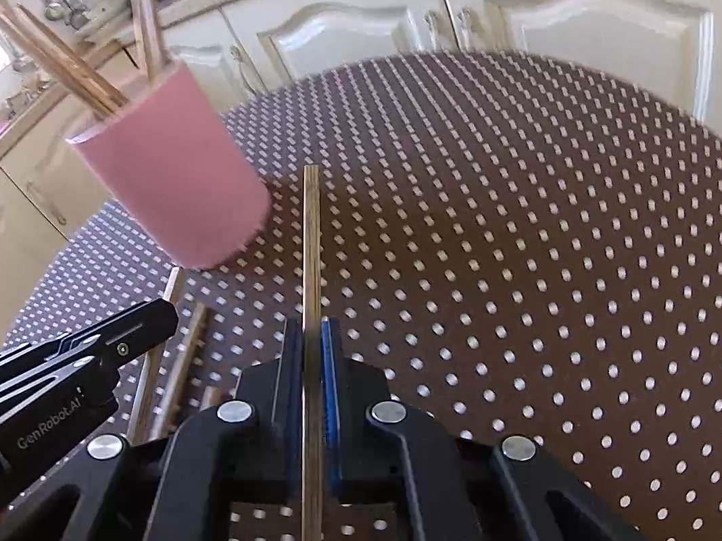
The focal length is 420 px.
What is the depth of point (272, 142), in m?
0.327
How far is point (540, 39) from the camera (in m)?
0.433
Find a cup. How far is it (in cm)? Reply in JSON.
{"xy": [174, 175], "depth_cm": 21.0}
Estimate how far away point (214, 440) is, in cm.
7.0
